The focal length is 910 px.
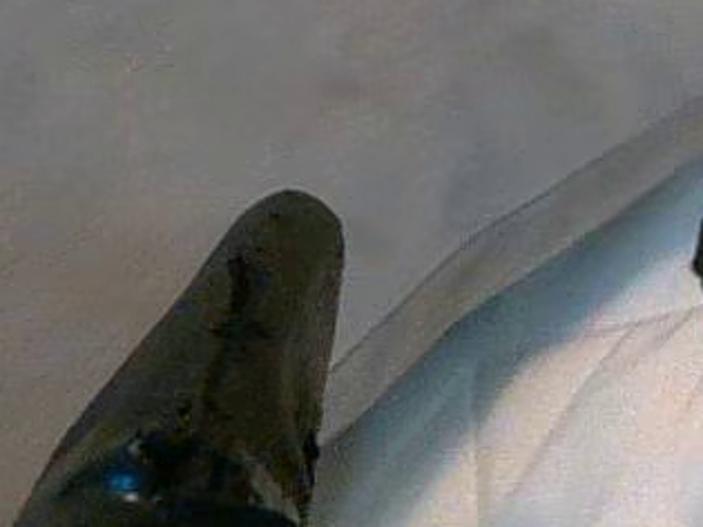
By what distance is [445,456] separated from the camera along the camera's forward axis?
0.224 m

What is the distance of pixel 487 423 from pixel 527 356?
0.062ft

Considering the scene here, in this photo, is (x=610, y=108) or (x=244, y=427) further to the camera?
(x=610, y=108)

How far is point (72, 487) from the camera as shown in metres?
0.067

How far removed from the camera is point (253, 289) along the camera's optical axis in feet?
0.267

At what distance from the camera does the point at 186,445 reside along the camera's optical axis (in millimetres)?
67

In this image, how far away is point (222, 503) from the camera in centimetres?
6.7

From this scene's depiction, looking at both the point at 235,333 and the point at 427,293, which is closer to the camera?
the point at 235,333

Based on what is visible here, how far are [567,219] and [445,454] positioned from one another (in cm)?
6.5

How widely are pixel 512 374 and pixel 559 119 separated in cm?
6.4

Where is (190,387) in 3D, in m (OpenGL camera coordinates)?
(-0.012, -0.009, -0.070)

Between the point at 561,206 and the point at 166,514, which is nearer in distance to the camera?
the point at 166,514

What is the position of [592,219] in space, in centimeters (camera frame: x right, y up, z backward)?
(6.1, 1.1, -22.7)

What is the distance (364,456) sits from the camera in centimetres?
23.0

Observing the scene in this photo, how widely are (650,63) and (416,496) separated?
0.122m

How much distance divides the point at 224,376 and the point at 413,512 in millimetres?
159

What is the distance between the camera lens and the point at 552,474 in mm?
211

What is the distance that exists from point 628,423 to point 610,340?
21 mm

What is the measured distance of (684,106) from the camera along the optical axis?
22.4 cm

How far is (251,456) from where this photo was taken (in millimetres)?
71

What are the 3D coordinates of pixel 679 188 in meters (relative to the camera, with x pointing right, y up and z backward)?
(0.084, 0.019, -0.224)
